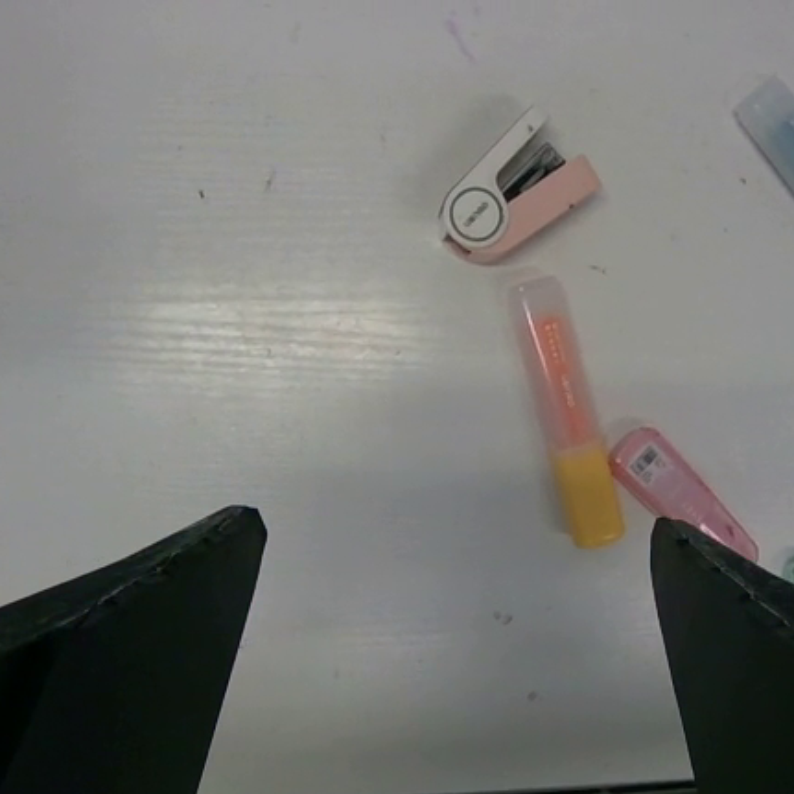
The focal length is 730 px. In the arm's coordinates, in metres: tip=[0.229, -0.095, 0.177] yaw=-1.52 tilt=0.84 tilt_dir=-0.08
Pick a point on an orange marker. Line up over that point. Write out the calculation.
Orange marker: at (548, 341)
Going straight down, the gripper lands at: (413, 467)
Gap right in the picture: about 0.056 m
Gap up in the picture: about 0.054 m
Picture right, in the arm's axes = (cos(yaw), sin(yaw)) = (cos(-1.52), sin(-1.52)) = (0.051, -0.999)
Picture up, in the arm's axes = (-sin(yaw), cos(yaw)) = (0.999, 0.051)
Move = gap right * picture right + gap up * picture up = 0.056 * (0.051, -0.999) + 0.054 * (0.999, 0.051) = (0.057, -0.053) m
Target = tip + move = (0.229, -0.095) + (0.057, -0.053) = (0.286, -0.148) m
Length of the move = sqrt(0.057^2 + (-0.053)^2) = 0.078 m
Lined up before the move (within 0.02 m)? 0.078 >= 0.02, so no
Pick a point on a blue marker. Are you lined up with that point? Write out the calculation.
Blue marker: at (772, 118)
Going straight down, the gripper lands at: (413, 467)
Gap right in the picture: about 0.154 m
Gap up in the picture: about 0.151 m
Picture right, in the arm's axes = (cos(yaw), sin(yaw)) = (cos(-1.52), sin(-1.52)) = (0.051, -0.999)
Picture up, in the arm's axes = (-sin(yaw), cos(yaw)) = (0.999, 0.051)
Move = gap right * picture right + gap up * picture up = 0.154 * (0.051, -0.999) + 0.151 * (0.999, 0.051) = (0.159, -0.146) m
Target = tip + move = (0.229, -0.095) + (0.159, -0.146) = (0.388, -0.241) m
Length of the move = sqrt(0.159^2 + (-0.146)^2) = 0.216 m
Lined up (within 0.02 m)? 0.216 >= 0.02, so no
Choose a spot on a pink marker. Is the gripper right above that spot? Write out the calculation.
Pink marker: at (651, 468)
Going straight down, the gripper lands at: (413, 467)
Gap right in the picture: about 0.102 m
Gap up in the picture: about 0.000 m
Picture right, in the arm's axes = (cos(yaw), sin(yaw)) = (cos(-1.52), sin(-1.52)) = (0.051, -0.999)
Picture up, in the arm's axes = (-sin(yaw), cos(yaw)) = (0.999, 0.051)
Move = gap right * picture right + gap up * picture up = 0.102 * (0.051, -0.999) + 0.000 * (0.999, 0.051) = (0.005, -0.102) m
Target = tip + move = (0.229, -0.095) + (0.005, -0.102) = (0.234, -0.197) m
Length of the move = sqrt(0.005^2 + (-0.102)^2) = 0.102 m
Lined up (within 0.02 m)? 0.102 >= 0.02, so no
